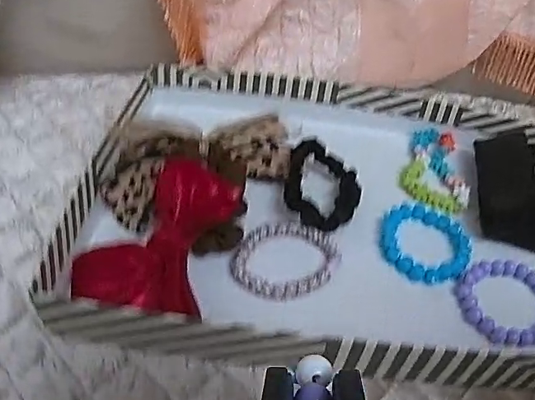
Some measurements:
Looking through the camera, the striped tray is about 233 millimetres away.
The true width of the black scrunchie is 53 millimetres.
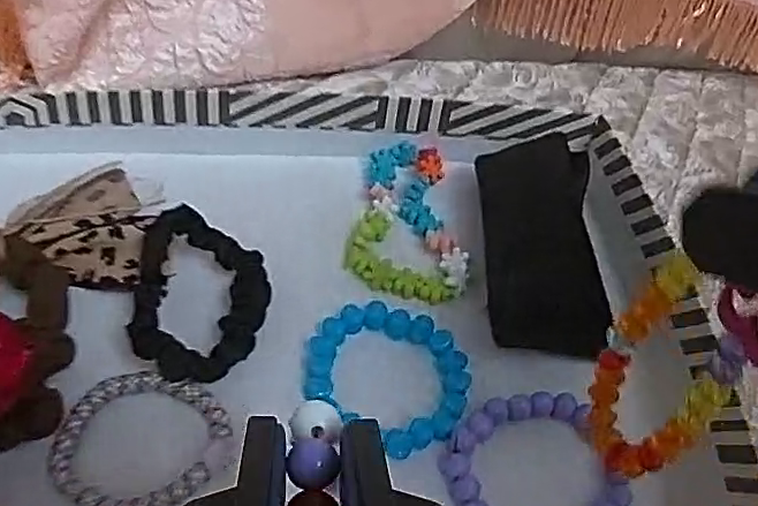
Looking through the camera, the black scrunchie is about 265 millimetres away.
